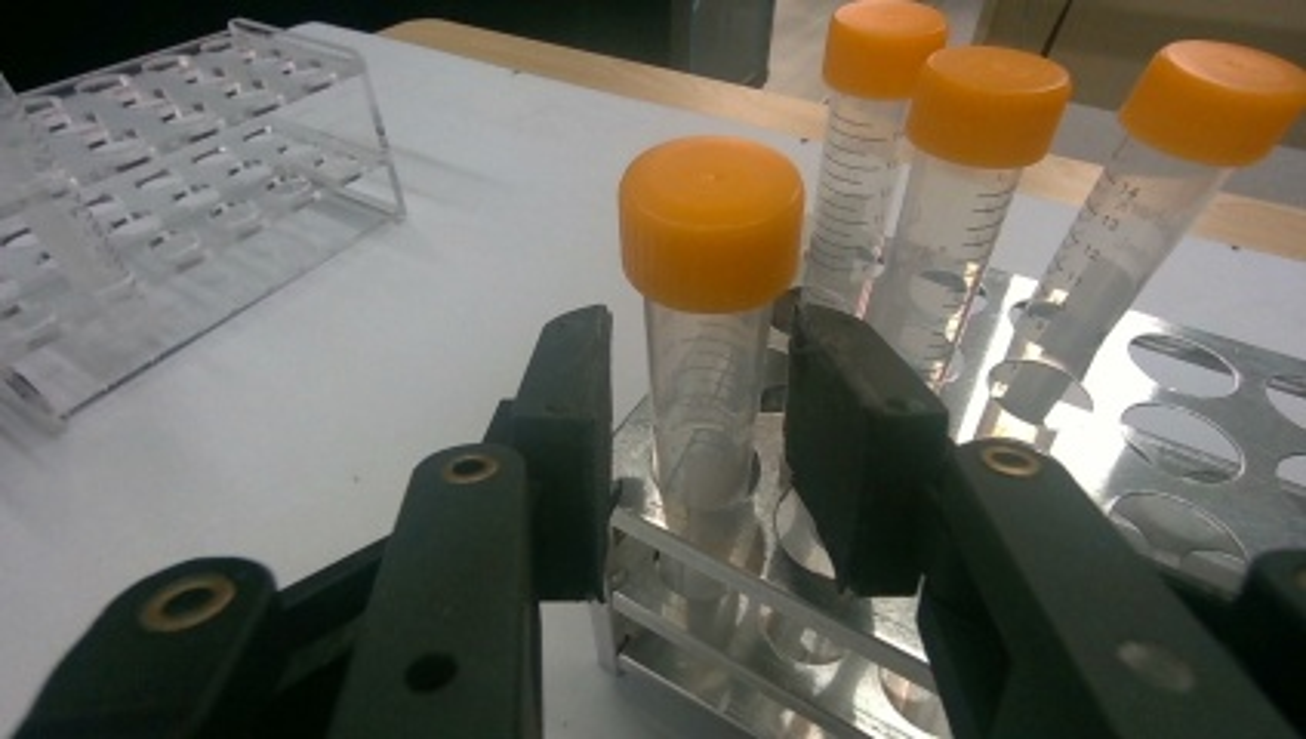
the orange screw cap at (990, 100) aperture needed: 20 millimeters.
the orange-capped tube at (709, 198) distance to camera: 71 millimeters.
